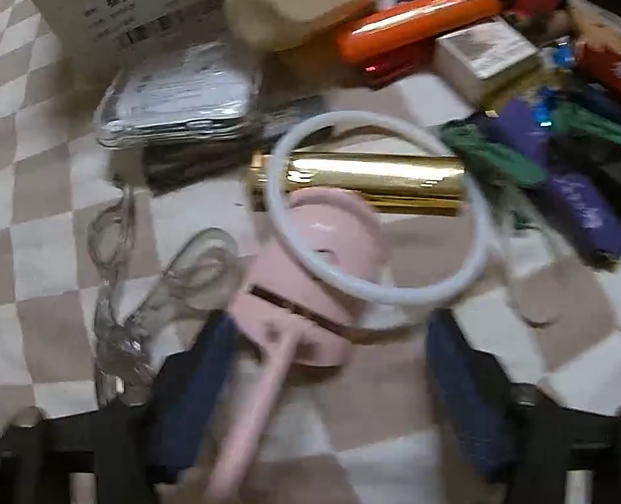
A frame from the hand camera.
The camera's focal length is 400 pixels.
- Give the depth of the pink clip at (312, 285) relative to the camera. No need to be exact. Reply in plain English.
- Maybe 12 cm.
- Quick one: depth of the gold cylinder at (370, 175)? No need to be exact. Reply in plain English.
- I'd estimate 14 cm.
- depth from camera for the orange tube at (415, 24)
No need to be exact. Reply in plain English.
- 15 cm or so.
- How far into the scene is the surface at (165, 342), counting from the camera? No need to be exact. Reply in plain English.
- It's about 14 cm away.
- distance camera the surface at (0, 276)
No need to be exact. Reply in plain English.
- Estimated at 15 cm.
